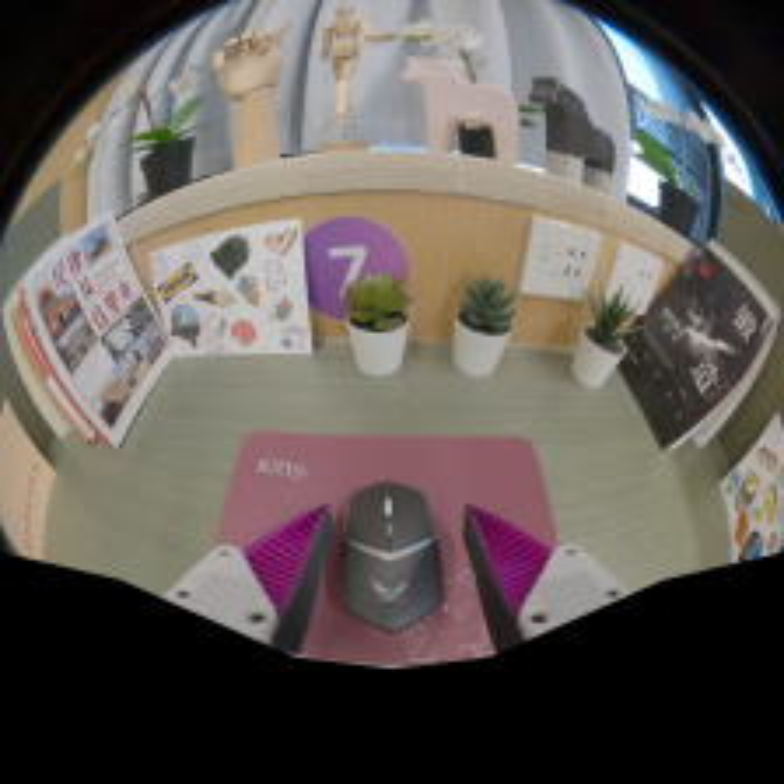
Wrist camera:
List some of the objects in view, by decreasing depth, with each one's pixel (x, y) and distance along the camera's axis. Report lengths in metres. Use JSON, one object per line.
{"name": "magazine", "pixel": [236, 292], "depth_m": 0.293}
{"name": "purple round sign", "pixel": [341, 253], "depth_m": 0.280}
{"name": "small potted succulent", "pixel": [484, 313], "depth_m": 0.275}
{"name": "small potted succulent", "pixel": [376, 306], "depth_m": 0.272}
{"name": "small potted succulent", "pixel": [600, 351], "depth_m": 0.270}
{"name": "white wall socket", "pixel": [561, 257], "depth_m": 0.263}
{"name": "pink mouse pad", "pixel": [278, 477], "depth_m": 0.230}
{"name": "black computer mouse", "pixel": [390, 568], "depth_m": 0.150}

